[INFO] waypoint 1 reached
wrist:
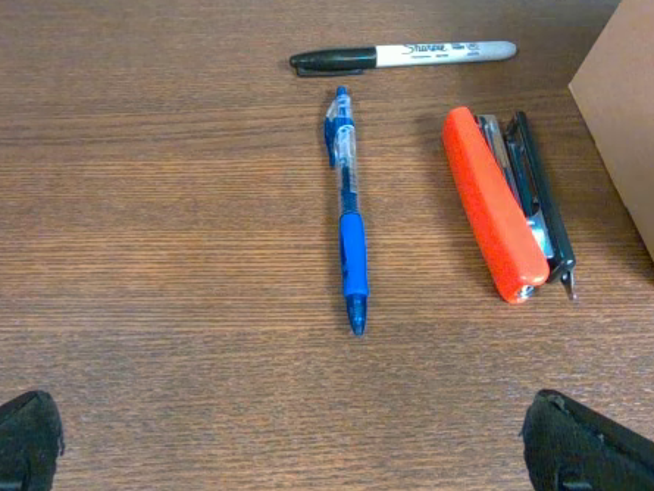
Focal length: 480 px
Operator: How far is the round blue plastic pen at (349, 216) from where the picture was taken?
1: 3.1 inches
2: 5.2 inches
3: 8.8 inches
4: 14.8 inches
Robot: 3
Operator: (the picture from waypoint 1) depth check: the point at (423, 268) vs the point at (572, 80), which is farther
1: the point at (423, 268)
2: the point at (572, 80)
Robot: 2
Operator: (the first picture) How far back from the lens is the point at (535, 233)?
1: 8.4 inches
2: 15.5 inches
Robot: 1
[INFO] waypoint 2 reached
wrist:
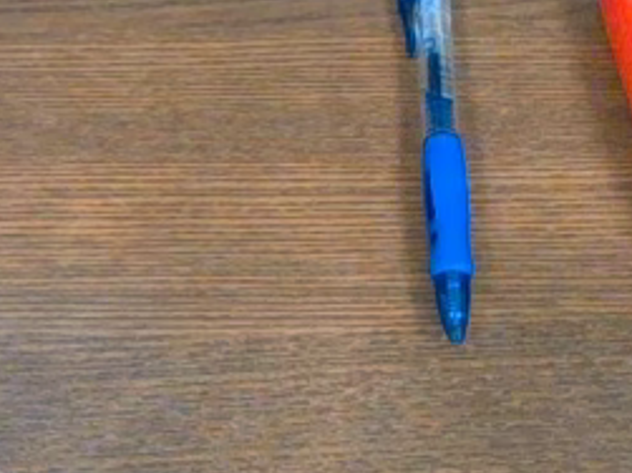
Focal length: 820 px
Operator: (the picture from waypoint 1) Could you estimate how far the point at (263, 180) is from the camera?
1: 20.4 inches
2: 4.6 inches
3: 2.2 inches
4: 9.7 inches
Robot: 4
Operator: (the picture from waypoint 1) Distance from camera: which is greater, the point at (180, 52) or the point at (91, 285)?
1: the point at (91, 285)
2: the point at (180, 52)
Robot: 2
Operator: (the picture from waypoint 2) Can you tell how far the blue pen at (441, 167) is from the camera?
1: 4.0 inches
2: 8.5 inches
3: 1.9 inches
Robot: 2
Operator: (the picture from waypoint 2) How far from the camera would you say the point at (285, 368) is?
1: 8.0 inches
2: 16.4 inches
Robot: 1
